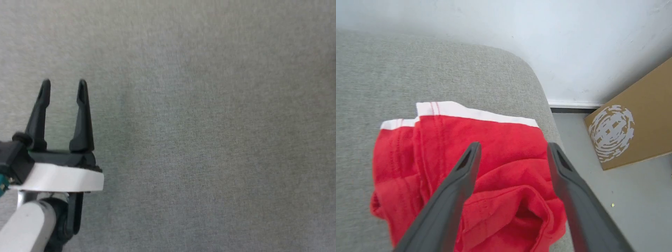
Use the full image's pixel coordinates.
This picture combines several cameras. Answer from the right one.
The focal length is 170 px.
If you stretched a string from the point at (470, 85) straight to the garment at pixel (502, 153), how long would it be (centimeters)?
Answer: Approximately 11.3 cm
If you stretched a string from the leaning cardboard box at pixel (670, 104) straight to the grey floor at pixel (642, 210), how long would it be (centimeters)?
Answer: Approximately 39.8 cm
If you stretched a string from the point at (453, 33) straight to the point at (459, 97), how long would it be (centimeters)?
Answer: Approximately 21.0 cm
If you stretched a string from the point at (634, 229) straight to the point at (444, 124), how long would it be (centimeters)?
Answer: Approximately 73.7 cm
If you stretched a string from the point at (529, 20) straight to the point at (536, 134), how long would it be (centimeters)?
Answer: Approximately 27.9 cm
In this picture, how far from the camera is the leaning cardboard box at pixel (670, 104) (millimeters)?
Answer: Approximately 455 mm
